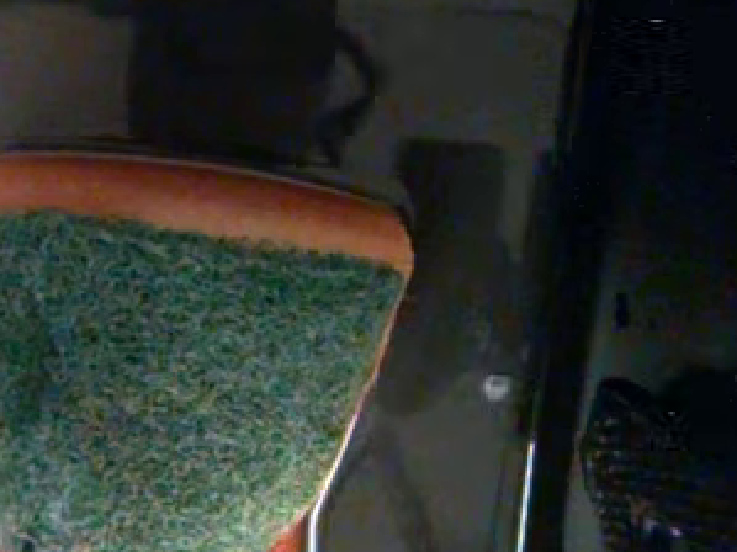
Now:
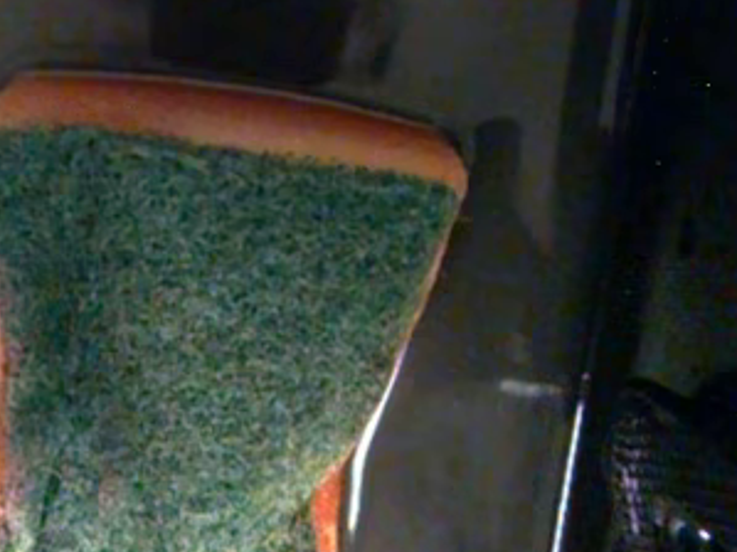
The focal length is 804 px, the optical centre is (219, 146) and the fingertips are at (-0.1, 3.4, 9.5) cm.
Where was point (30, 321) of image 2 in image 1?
[6, 396]
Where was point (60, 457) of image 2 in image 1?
[34, 522]
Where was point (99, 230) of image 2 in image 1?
[68, 308]
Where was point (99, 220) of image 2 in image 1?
[68, 299]
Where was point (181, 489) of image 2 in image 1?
out of view
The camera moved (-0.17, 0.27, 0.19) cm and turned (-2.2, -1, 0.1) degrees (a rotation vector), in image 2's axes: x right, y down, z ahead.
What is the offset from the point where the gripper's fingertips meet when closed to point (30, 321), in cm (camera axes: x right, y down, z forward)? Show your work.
Same point in image 1: (6, 396)
Lens distortion: too large to triangulate
Depth by eye ≈ 9.4 cm
Right of the camera = (x − centre x) × depth ÷ focal length = (30 − 219) × 9.4 ÷ 804 = -2.2 cm
Down from the camera = (y − centre y) × depth ÷ focal length = (321 − 146) × 9.4 ÷ 804 = 2.0 cm
Offset = (right, down, depth) − fingertips = (-2.2, 2.0, 9.4) − (-0.1, 3.4, 9.5) = (-2.1, -1.4, -0.1) cm
Between the fingers? maybe
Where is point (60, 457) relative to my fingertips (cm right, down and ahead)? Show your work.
Same point in image 1: (34, 522)
Lens distortion: small, but the point shifts too little to triangulate reliably
Depth by eye ≈ 9.5 cm
Right of the camera = (x − centre x) × depth ÷ focal length = (60 − 219) × 9.5 ÷ 804 = -1.9 cm
Down from the camera = (y − centre y) × depth ÷ focal length = (457 − 146) × 9.5 ÷ 804 = 3.7 cm
Offset = (right, down, depth) − fingertips = (-1.9, 3.7, 9.5) − (-0.1, 3.4, 9.5) = (-1.8, 0.3, 0.0) cm
Between the fingers? yes
